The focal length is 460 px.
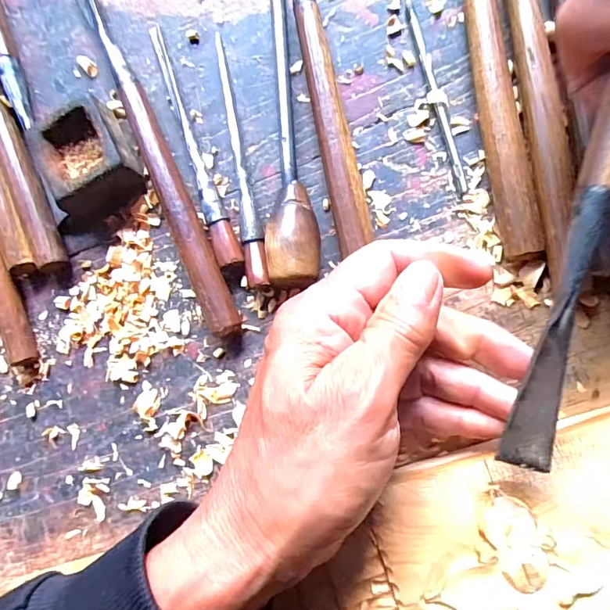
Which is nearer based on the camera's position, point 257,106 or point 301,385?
point 301,385

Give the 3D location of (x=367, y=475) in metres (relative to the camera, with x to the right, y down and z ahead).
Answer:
(0.021, 0.056, 0.151)

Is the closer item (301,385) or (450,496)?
(301,385)

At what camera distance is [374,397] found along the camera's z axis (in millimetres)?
151

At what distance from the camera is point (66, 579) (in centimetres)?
18.8

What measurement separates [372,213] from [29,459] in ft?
0.80

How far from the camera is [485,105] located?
0.22m

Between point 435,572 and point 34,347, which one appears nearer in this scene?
point 435,572

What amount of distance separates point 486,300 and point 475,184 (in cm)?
6.0

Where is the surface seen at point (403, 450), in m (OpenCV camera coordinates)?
(0.050, 0.074, 0.232)

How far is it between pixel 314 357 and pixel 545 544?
133mm

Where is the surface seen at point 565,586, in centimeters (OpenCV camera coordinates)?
(11.0, 11.9, 19.3)

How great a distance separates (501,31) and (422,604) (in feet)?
0.89

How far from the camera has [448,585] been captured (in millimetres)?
200

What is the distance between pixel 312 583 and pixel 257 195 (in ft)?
0.64

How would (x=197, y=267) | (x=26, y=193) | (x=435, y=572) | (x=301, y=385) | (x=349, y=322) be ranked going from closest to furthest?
(x=301, y=385), (x=349, y=322), (x=435, y=572), (x=197, y=267), (x=26, y=193)

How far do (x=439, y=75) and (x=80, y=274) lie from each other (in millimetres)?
230

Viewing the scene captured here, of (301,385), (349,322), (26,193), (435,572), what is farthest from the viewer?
(26,193)

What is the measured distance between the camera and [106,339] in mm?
264

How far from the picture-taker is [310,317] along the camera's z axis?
173 mm

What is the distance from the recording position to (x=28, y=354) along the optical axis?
0.864 ft

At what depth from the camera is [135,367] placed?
259 mm

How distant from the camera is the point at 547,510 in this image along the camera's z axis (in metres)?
0.20
